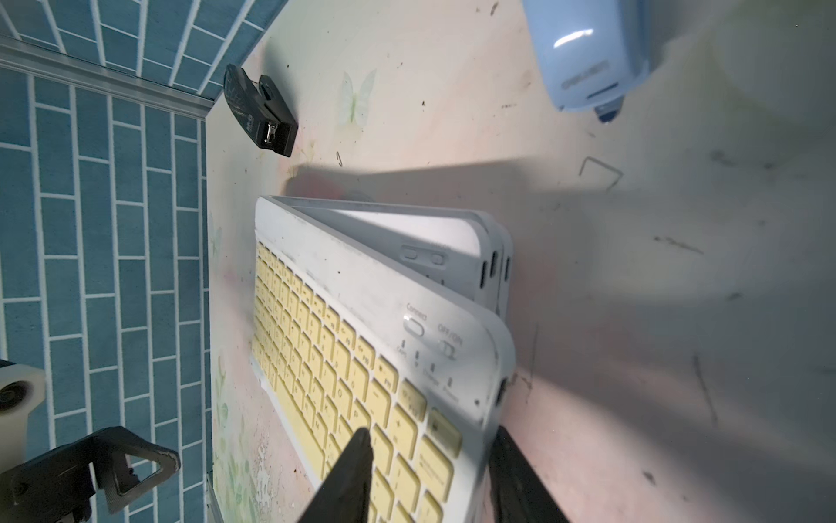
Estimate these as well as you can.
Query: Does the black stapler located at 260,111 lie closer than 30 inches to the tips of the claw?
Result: yes
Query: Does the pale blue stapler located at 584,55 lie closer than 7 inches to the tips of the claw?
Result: yes
